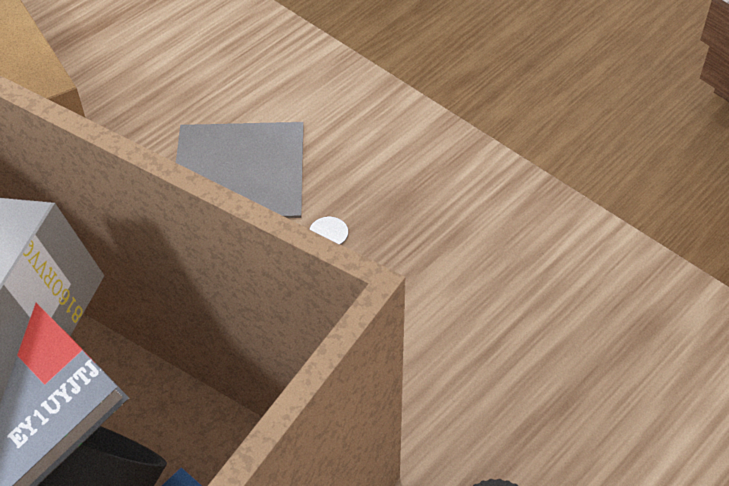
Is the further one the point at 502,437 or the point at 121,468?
the point at 502,437

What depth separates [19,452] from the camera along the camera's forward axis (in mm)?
417

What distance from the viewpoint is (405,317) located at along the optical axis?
624 mm

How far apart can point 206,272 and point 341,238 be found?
0.556 feet

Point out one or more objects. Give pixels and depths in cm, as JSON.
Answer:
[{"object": "coin", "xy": [331, 228], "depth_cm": 66.3}]

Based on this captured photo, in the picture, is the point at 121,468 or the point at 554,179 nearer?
the point at 121,468

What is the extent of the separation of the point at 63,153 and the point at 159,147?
0.697 feet

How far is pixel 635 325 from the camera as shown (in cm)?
61.8

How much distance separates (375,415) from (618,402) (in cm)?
17.3

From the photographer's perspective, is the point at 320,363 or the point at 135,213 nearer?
the point at 320,363

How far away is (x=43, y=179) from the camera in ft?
1.741

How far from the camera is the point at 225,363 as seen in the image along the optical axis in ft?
1.834

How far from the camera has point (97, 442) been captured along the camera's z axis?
52.6 centimetres

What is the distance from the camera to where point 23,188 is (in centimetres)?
55.2

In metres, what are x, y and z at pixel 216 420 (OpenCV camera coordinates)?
(-0.079, 0.094, 0.580)

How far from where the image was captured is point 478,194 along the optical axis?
68.2 centimetres

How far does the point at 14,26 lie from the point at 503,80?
134.1 cm

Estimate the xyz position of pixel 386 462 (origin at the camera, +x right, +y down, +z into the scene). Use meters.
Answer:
(0.011, 0.105, 0.525)
